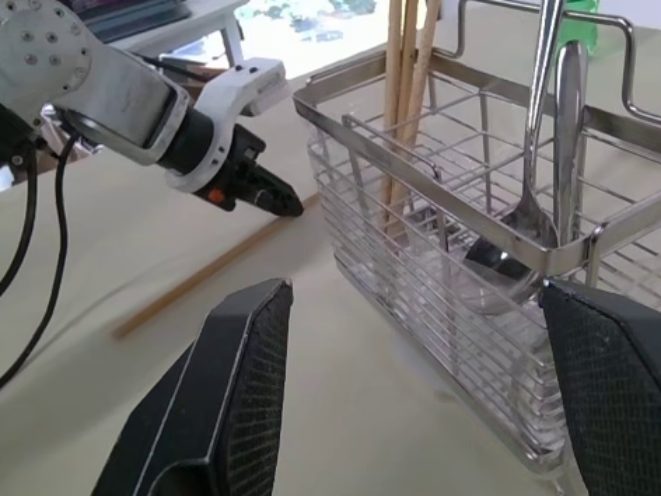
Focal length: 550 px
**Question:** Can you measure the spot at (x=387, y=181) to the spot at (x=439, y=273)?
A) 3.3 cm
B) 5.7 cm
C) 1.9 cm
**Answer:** B

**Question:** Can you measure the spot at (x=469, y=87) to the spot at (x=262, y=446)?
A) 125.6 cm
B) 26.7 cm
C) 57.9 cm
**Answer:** B

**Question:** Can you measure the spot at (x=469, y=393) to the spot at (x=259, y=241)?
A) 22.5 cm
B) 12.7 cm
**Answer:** A

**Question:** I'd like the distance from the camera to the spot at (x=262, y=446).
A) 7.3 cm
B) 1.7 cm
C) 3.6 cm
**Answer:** A

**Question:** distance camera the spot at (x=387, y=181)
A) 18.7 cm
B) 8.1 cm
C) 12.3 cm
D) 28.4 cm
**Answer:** D

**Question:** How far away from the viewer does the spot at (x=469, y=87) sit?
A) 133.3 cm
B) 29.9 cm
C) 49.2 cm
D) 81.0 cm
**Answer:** B

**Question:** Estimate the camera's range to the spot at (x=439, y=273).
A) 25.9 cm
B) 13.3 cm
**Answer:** A

